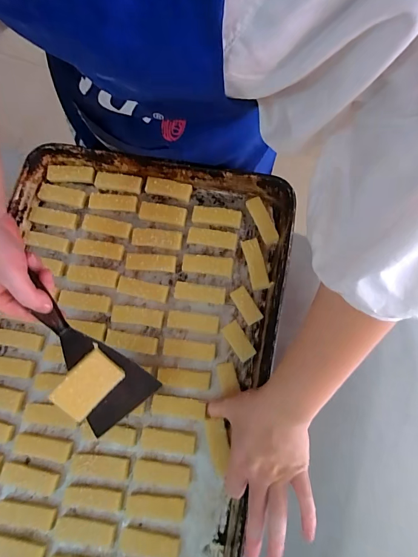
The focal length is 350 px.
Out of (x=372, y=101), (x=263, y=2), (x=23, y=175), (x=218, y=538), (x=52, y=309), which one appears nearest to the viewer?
(x=263, y=2)

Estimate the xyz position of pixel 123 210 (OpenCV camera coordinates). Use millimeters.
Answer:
(-131, -103, 528)

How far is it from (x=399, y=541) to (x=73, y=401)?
0.431 m

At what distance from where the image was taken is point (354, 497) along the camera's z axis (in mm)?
442

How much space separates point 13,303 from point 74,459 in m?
0.225

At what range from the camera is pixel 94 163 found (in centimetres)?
53.9

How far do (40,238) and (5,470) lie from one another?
1.030 ft

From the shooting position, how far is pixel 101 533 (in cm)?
42.5

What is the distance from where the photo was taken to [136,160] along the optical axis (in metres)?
0.509

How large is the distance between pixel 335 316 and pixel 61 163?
0.469 m

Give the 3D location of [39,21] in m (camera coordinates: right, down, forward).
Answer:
(-0.095, -0.144, 0.194)

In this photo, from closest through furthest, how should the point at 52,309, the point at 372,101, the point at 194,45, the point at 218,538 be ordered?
the point at 194,45 → the point at 372,101 → the point at 52,309 → the point at 218,538

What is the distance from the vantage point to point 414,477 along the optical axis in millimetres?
447

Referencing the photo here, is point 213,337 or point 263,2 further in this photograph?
point 213,337

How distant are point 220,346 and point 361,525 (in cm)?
28.2

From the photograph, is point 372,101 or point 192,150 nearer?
point 372,101

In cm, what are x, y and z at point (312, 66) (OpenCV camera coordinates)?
(6.1, -12.6, 20.5)

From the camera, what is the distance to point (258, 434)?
36.9 cm

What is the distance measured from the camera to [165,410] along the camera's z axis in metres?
0.454

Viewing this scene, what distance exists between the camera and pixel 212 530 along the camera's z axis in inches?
16.72

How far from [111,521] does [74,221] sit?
40.9 cm

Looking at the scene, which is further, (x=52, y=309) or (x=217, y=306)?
(x=217, y=306)

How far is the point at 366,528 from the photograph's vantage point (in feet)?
1.420
